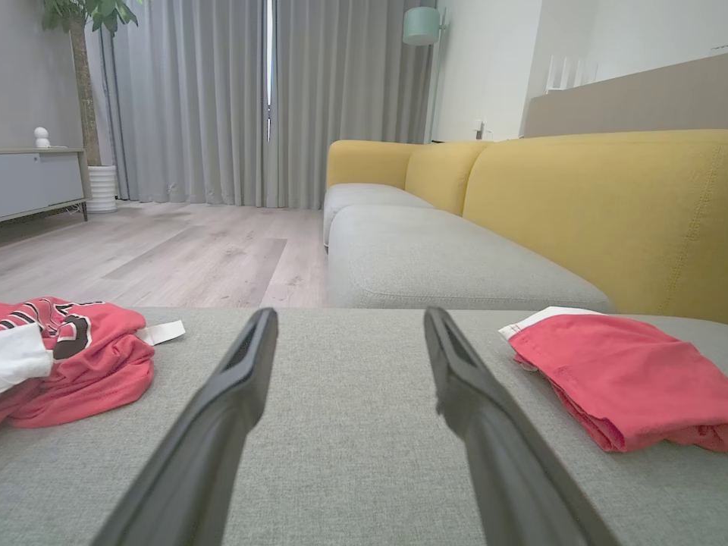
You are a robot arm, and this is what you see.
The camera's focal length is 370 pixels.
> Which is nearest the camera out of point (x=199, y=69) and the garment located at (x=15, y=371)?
The garment located at (x=15, y=371)
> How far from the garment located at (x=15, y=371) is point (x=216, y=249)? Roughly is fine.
2.0 m
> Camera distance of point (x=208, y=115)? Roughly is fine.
3.4 m
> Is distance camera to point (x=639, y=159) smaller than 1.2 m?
Yes
